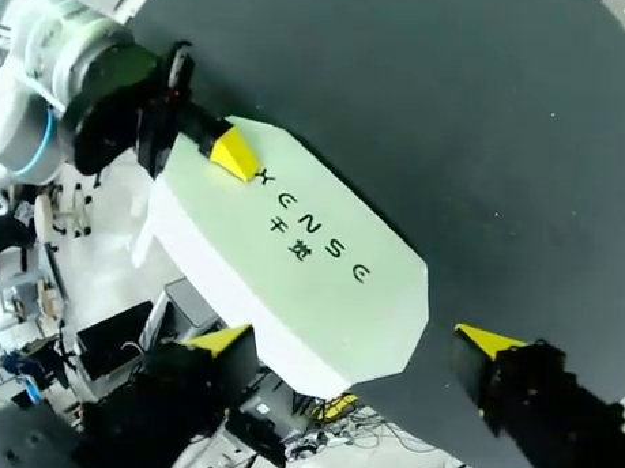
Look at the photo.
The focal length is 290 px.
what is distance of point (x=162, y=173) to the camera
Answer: 18.6 centimeters
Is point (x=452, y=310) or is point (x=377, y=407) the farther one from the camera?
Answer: point (x=377, y=407)
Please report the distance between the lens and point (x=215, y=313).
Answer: 112.1 centimeters
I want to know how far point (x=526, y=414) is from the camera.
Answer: 4.9 centimeters
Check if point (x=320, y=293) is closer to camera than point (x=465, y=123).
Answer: yes
